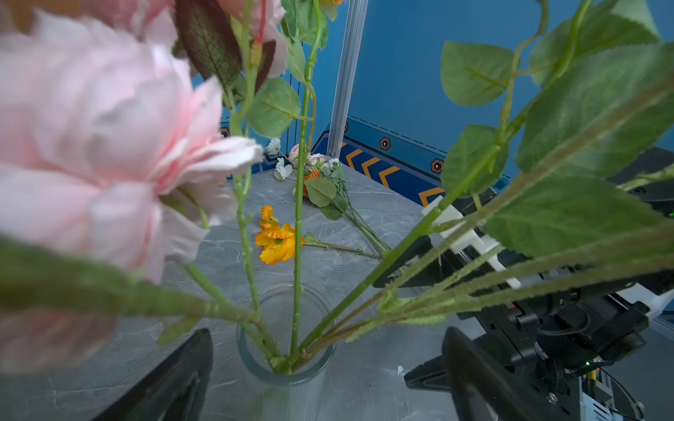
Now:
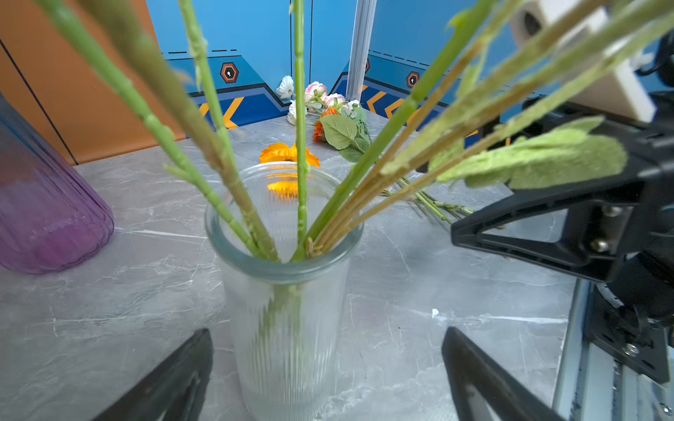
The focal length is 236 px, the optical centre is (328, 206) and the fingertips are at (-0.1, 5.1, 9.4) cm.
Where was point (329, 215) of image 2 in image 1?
[317, 335]
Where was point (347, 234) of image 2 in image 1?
[328, 346]
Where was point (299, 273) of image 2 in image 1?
[296, 383]
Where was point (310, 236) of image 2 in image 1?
[304, 347]
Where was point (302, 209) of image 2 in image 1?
[296, 315]
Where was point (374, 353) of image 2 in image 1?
[348, 411]
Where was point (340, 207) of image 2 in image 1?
[324, 332]
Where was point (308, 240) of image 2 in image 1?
[302, 349]
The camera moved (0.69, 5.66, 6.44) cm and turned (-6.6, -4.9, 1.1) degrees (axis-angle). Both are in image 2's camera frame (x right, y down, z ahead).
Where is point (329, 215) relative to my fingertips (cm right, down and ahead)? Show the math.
Same point in image 1: (317, 335)
Lens distortion: small, but non-square pixels can throw off triangulation
Depth by eye ≈ 9.3 cm
Right of the camera = (x − centre x) × depth / focal length = (329 − 328) × 9.3 / 236 = 0.0 cm
Down from the camera = (y − centre y) × depth / focal length = (215 − 206) × 9.3 / 236 = 0.4 cm
Offset = (right, down, depth) − fingertips = (0.0, 0.4, 9.3) − (-0.1, 5.1, 9.4) = (0.1, -4.7, -0.1) cm
Between the fingers? no
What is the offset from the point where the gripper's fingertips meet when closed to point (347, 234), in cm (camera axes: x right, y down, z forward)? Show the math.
Same point in image 1: (328, 346)
Lens distortion: small, but non-square pixels can throw off triangulation
Depth by eye ≈ 9.5 cm
Right of the camera = (x − centre x) × depth / focal length = (347 − 328) × 9.5 / 236 = 0.8 cm
Down from the camera = (y − centre y) × depth / focal length = (234 − 206) × 9.5 / 236 = 1.1 cm
Offset = (right, down, depth) − fingertips = (0.8, 1.1, 9.5) − (-0.1, 5.1, 9.4) = (0.9, -4.0, 0.1) cm
Between the fingers? no
